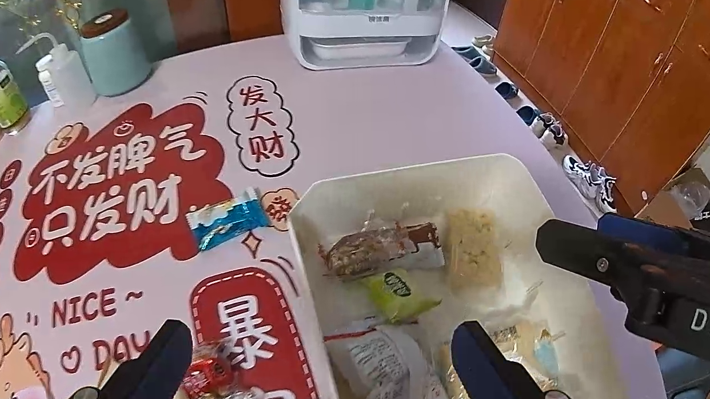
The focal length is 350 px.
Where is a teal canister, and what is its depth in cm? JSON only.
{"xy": [115, 57], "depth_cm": 44.5}
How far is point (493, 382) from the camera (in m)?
0.079
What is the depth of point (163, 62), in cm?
55.2
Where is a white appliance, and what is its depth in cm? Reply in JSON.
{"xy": [350, 11], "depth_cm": 42.8}
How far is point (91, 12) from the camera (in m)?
0.453
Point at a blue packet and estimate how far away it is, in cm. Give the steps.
Position in the image: (216, 222)
Endpoints: (192, 232), (261, 206)
Size in the image = √((261 - 192)² + (232 - 206)²) = 74 px
Actual size ≈ 7.7 cm
Distance from the camera = focal length × actual size / size in the image = 350 × 7.7 / 74 = 36.4 cm
